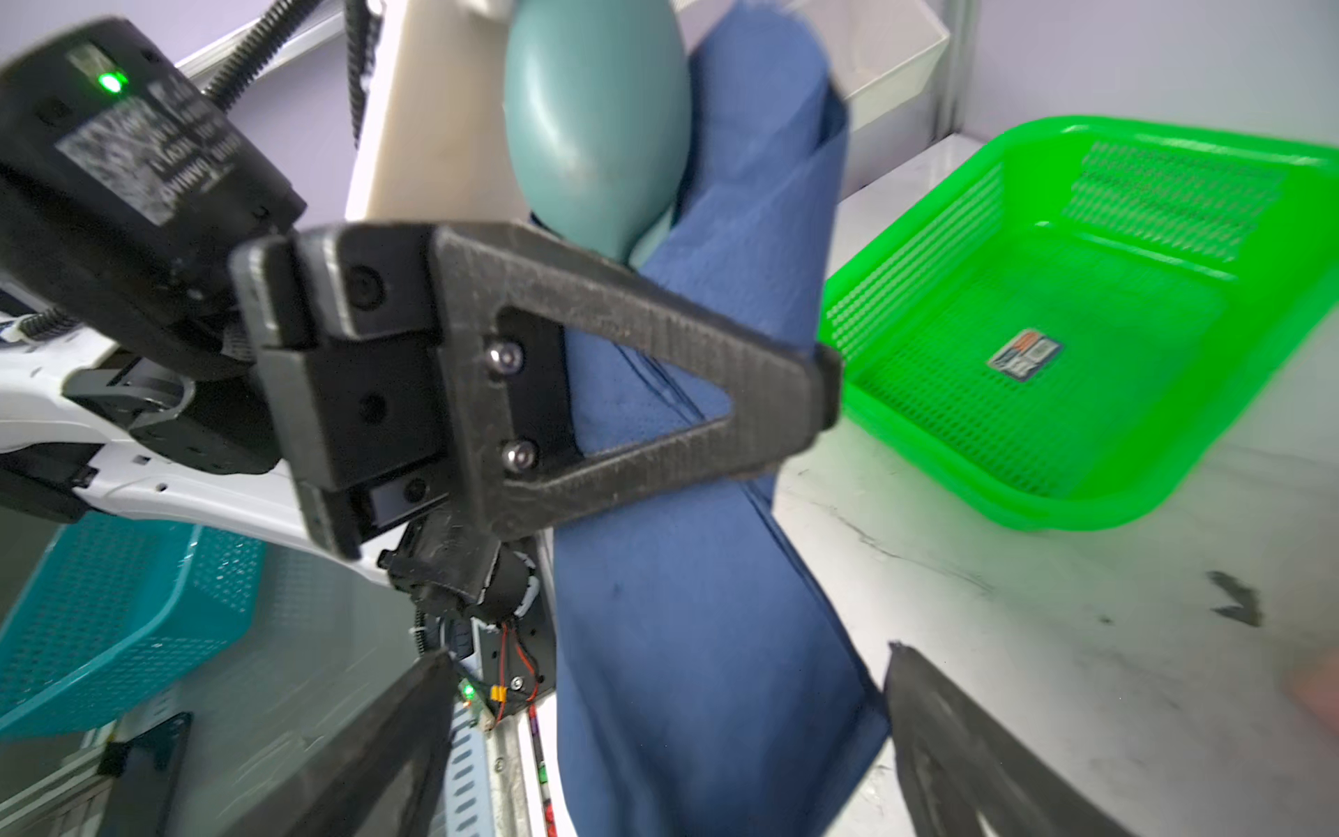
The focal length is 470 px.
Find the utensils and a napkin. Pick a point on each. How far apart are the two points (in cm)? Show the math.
Utensils: at (593, 123), depth ~ 8.7 cm
Napkin: at (689, 579), depth ~ 9.6 cm
Offset across the image ~ 8.5 cm
Depth offset = 9.6 - 8.7 = 0.9 cm
Total distance = sqrt(offset across the image**2 + depth offset**2) = sqrt(8.5**2 + 0.9**2) = 8.5 cm
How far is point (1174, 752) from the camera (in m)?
0.269
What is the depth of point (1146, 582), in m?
0.315
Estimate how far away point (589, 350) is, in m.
0.105
